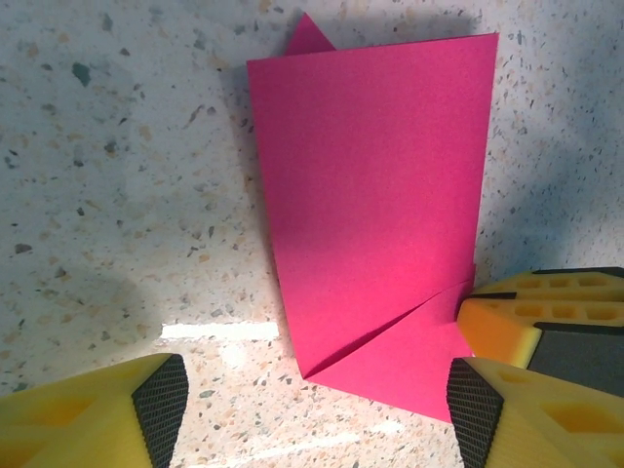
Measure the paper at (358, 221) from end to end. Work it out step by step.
Real size ≈ 12.2 cm
Edge pixels: (345, 391), (373, 46)
Size in pixels = √((373 − 345)² + (391 − 46)²) = 346 px
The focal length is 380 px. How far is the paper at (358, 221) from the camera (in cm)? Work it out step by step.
Distance from the camera = focal length × real size ÷ size in pixels = 380 × 12.2 ÷ 346 = 13.4 cm
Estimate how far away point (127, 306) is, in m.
0.097
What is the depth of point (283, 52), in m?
0.102
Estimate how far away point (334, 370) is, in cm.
14.1
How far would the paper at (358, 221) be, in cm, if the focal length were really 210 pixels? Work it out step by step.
Distance from the camera = focal length × real size ÷ size in pixels = 210 × 12.2 ÷ 346 = 7.4 cm
